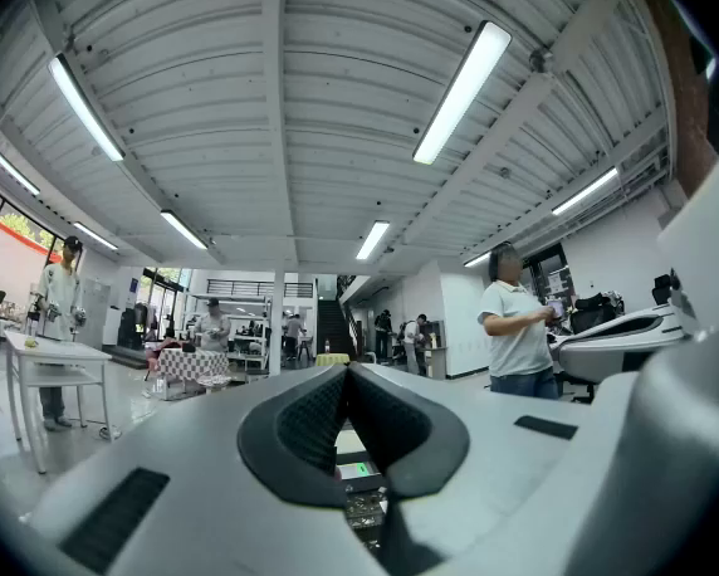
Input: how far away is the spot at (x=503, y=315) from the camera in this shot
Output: 38.2 in
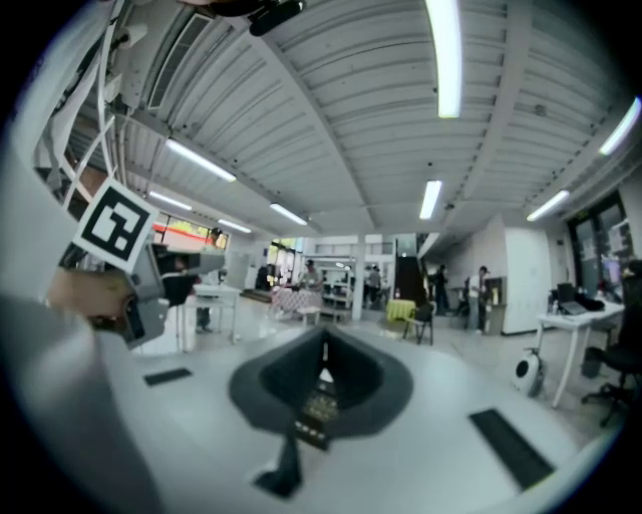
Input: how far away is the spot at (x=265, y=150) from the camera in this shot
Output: 78.6 in
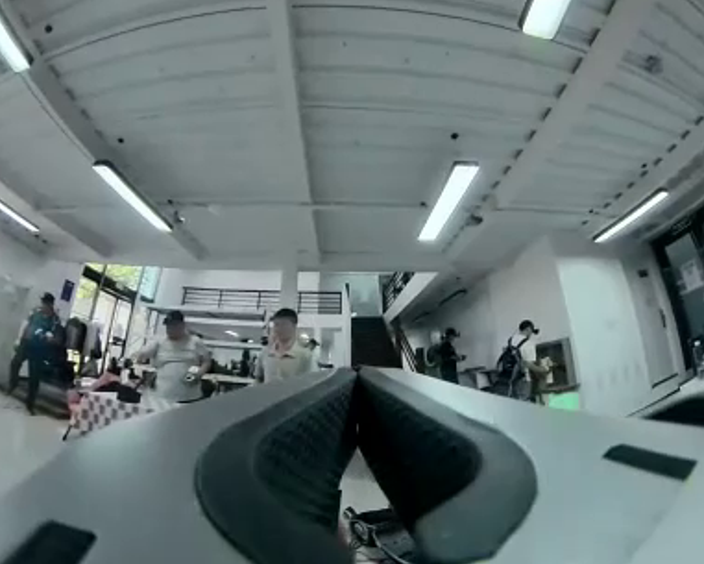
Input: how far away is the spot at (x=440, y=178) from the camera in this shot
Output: 100.4 in
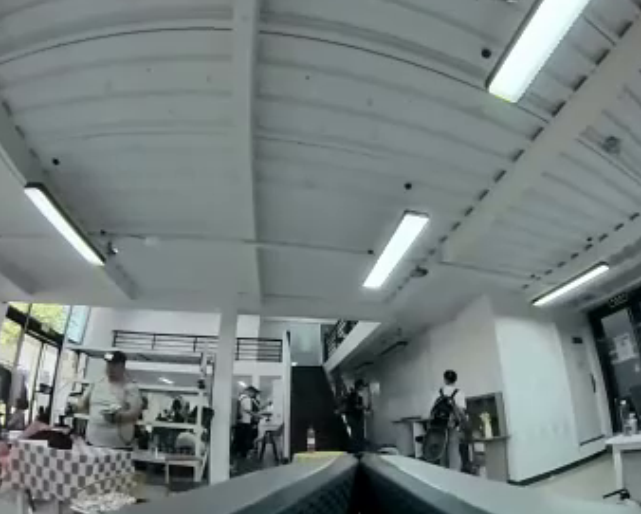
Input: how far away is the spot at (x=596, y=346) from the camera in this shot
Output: 143.9 in
